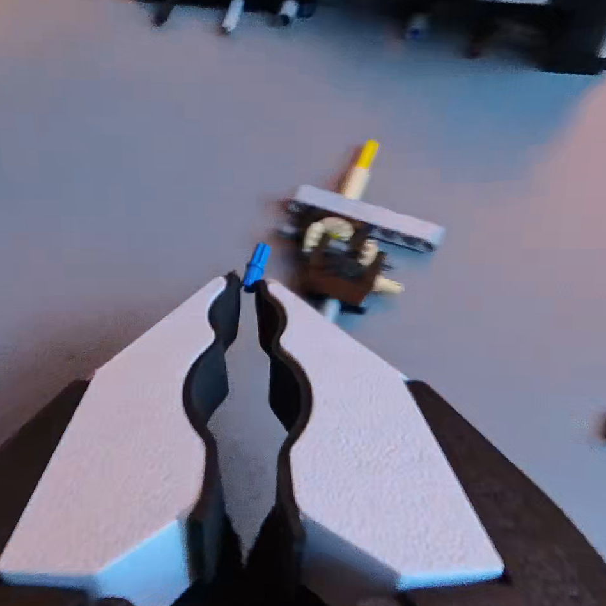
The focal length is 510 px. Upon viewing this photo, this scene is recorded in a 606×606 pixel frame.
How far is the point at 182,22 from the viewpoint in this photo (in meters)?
0.244

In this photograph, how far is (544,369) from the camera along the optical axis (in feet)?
0.571

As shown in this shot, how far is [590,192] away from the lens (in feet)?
0.666

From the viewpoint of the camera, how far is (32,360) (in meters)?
0.174

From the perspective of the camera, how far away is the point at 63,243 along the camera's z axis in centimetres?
19.4

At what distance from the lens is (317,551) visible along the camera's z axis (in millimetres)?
67

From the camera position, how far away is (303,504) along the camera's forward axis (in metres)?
0.071

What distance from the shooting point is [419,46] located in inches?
9.25

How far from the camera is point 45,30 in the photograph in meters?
0.243
